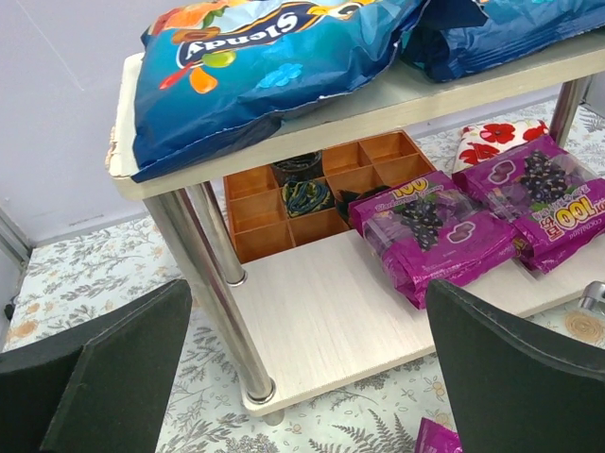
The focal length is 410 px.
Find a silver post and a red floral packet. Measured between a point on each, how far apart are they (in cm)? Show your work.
Silver post: at (171, 209), depth ≈ 23.5 cm
Red floral packet: at (489, 139), depth ≈ 73.5 cm
Difference across the image ≈ 42.6 cm
Depth difference = 73.5 - 23.5 = 50.0 cm
Total distance = √(difference across the image² + depth difference²) = √(42.6² + 50.0²) = 65.7 cm
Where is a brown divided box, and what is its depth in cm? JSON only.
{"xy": [371, 162], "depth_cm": 70.3}
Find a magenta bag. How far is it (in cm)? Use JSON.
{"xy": [436, 238], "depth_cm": 45.7}
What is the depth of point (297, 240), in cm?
61.9
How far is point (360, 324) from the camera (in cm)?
45.0
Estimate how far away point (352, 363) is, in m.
0.418
